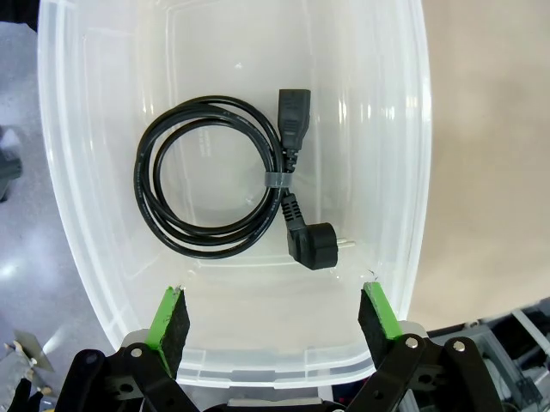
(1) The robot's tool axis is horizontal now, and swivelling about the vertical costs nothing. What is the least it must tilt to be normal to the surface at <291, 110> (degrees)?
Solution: 75 degrees
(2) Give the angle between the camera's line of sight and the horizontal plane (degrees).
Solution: 71 degrees
